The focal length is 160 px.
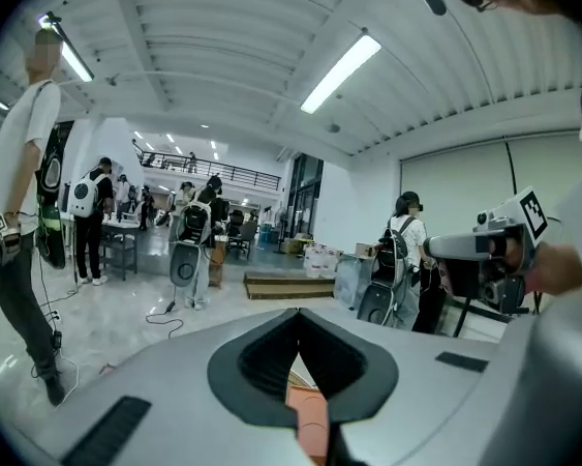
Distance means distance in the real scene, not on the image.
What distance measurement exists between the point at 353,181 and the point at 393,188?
1.093m

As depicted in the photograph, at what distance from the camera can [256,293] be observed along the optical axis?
2.171 m

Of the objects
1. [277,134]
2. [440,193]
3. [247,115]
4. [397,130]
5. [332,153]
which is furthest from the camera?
[332,153]

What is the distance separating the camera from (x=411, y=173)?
2195mm

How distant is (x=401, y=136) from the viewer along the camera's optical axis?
206.5 cm

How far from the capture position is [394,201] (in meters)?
2.368

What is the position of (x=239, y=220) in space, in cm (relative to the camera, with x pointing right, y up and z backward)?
(-168.1, 41.8, -496.8)

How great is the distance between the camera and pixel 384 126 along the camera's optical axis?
202.9 cm

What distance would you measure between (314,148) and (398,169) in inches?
66.11

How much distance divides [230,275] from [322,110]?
10.281ft

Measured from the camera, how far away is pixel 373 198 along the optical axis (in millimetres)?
2738

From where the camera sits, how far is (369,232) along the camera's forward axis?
278.7 centimetres

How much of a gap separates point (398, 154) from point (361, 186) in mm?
1000

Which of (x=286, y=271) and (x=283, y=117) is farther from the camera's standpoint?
(x=286, y=271)

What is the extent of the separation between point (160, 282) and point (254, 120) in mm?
3101

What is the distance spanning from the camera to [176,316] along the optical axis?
1342mm

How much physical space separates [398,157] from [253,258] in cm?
357.2

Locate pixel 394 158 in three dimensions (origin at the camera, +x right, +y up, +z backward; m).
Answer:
(1.848, 1.336, -2.338)

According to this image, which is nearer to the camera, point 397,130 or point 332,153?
point 397,130

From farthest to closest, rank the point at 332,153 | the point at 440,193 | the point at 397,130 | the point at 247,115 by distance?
the point at 332,153, the point at 247,115, the point at 397,130, the point at 440,193

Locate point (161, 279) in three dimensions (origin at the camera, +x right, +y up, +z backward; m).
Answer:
(-2.046, -0.727, -2.048)

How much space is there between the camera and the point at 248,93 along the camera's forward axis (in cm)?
181.7

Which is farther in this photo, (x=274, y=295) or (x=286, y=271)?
(x=286, y=271)
